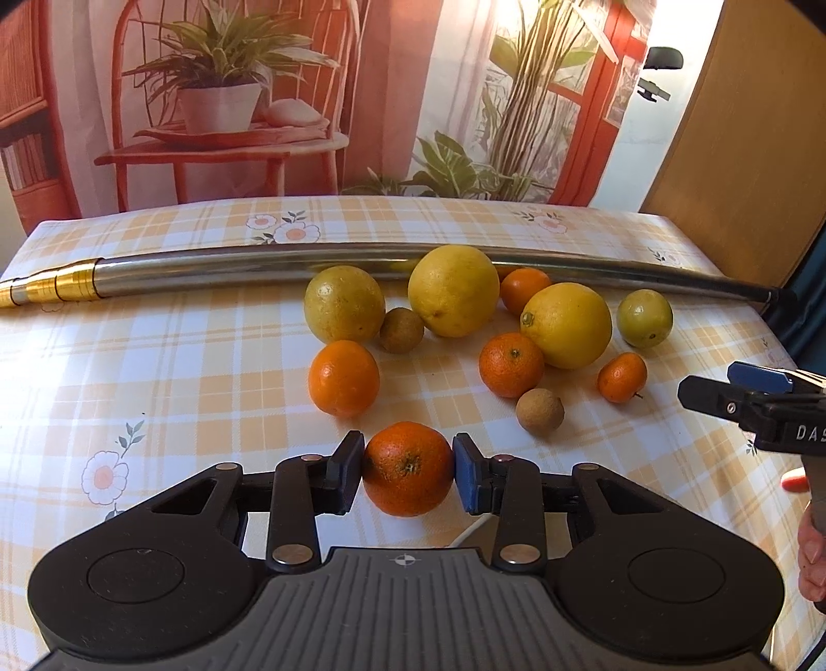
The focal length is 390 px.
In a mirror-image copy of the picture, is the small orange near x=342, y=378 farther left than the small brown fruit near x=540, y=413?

No.

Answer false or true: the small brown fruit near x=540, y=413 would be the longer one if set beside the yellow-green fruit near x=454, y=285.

False.

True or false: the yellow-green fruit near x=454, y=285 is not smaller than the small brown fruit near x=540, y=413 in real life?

True.

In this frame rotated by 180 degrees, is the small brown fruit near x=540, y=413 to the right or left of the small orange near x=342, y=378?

Left.

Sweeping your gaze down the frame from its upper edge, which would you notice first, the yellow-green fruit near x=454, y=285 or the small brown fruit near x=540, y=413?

The yellow-green fruit.

